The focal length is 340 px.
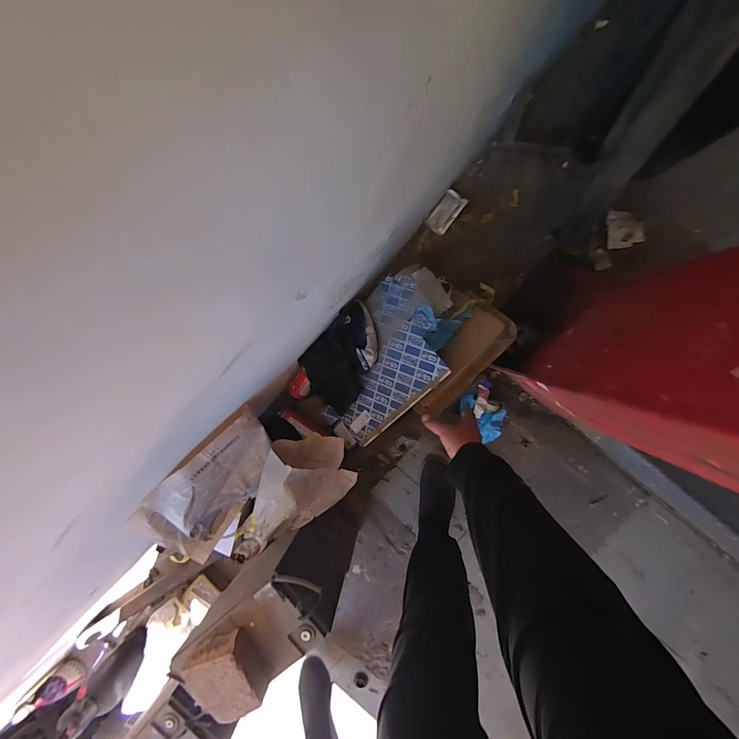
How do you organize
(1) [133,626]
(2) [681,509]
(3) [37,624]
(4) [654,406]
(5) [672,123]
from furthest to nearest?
(1) [133,626] → (2) [681,509] → (3) [37,624] → (5) [672,123] → (4) [654,406]

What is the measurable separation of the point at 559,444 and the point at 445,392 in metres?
0.392

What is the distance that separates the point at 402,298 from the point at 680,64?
56.7 cm

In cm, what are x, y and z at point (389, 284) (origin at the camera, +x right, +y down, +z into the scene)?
(5.3, -22.2, 88.0)

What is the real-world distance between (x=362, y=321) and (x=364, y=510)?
0.597 metres

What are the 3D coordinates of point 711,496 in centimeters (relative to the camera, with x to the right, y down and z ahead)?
(92.5, 34.5, 91.7)

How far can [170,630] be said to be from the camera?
109.5 cm

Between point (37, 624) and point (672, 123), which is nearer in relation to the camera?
point (672, 123)

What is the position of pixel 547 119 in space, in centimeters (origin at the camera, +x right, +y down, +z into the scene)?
(47.3, -66.4, 89.9)

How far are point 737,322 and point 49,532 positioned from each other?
2.935 feet

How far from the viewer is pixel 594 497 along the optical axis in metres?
0.987

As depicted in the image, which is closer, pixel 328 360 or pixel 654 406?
pixel 654 406

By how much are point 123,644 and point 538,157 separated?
1.999 m

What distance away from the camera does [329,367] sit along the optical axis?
949 millimetres

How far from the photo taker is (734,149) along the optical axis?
905 mm

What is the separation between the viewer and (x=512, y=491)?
1.499 feet

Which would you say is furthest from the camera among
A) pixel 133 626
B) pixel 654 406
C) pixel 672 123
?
pixel 133 626

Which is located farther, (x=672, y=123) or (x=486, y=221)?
(x=486, y=221)

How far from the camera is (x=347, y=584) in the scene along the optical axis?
3.620 ft

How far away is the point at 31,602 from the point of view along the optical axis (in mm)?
582

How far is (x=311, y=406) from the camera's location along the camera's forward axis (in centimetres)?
101.1

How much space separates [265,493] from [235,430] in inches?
7.64

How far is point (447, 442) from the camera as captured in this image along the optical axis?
0.631m
